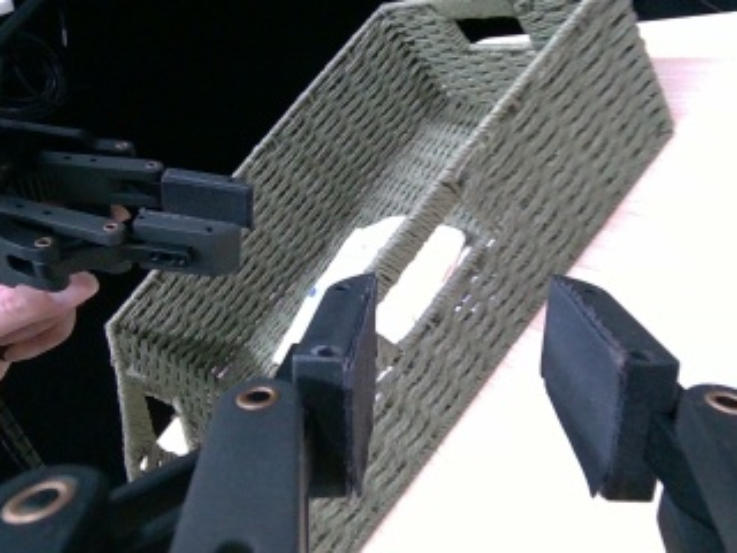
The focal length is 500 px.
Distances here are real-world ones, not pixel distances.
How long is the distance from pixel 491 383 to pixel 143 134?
82.3 cm

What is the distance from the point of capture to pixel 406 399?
283 mm

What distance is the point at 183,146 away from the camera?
93.8 centimetres

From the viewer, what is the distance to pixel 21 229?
19.4 cm

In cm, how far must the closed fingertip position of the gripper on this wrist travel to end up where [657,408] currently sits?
5.1

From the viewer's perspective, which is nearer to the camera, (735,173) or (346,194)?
(735,173)

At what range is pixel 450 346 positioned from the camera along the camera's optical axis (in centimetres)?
28.9

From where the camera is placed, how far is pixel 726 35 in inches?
13.29

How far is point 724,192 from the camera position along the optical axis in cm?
27.5

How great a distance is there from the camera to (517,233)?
0.28m

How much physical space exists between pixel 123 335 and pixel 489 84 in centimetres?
39.0

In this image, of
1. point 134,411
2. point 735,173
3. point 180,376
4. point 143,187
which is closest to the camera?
point 143,187

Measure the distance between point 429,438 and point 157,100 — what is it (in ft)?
2.72

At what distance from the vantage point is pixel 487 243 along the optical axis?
0.910 ft

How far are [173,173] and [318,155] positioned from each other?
255 millimetres

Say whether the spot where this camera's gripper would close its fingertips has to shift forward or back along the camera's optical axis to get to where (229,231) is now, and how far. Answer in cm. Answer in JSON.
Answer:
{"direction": "forward", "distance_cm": 10.3}

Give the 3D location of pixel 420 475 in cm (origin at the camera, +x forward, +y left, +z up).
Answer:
(30.4, -3.2, -12.2)

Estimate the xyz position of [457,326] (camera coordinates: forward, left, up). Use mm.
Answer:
(284, -51, -28)

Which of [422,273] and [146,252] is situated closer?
[146,252]

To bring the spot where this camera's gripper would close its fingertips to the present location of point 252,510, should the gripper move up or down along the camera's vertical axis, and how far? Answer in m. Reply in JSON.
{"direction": "down", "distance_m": 0.017}

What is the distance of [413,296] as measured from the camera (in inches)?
14.20

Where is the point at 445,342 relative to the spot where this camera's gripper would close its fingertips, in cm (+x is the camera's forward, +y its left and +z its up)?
(17.1, -2.6, -3.1)

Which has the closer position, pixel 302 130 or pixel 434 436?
pixel 434 436

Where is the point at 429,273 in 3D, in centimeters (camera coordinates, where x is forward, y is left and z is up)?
(36.2, -4.5, 0.2)

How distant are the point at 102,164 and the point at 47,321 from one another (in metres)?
0.08

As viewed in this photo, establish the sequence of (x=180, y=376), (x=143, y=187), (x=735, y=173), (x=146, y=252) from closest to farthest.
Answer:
(x=146, y=252), (x=143, y=187), (x=735, y=173), (x=180, y=376)

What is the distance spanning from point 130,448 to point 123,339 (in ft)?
0.51
